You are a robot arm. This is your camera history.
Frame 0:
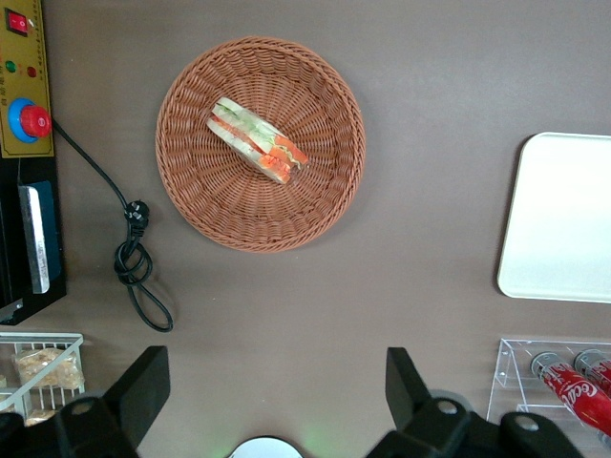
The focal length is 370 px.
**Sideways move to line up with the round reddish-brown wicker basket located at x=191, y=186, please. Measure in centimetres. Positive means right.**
-16.1

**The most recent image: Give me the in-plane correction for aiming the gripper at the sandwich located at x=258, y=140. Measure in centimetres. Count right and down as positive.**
[-4.7, -11.6]

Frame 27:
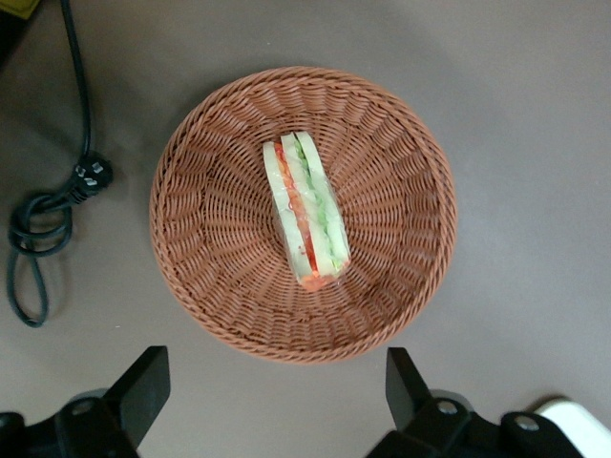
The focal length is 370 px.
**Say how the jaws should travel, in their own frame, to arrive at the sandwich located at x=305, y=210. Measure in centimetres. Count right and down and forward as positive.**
[1.1, -4.7, 15.2]

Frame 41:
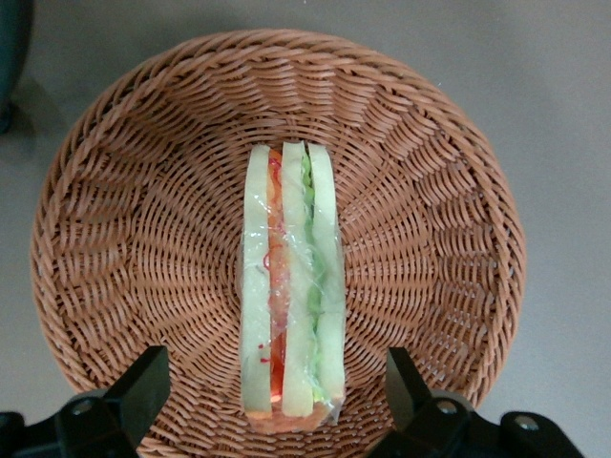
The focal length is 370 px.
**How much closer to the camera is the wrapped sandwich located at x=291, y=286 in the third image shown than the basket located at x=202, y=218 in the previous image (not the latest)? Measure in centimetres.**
22.6

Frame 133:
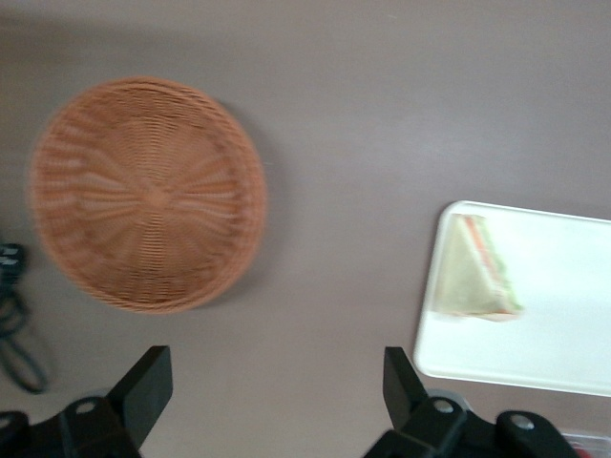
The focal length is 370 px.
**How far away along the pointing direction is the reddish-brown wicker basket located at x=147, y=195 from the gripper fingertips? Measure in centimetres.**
35.1

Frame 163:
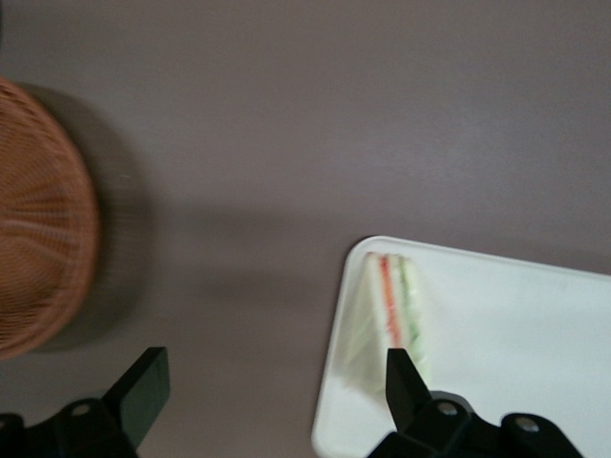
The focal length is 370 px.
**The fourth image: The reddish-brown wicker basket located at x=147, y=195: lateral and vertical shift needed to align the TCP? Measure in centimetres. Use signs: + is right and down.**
[-20.4, -4.7]

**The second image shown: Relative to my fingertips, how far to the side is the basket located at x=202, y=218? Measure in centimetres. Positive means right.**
-10.0

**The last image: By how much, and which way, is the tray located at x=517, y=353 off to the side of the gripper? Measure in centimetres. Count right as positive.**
24.0

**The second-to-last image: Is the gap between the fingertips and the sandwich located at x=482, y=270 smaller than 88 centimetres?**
Yep

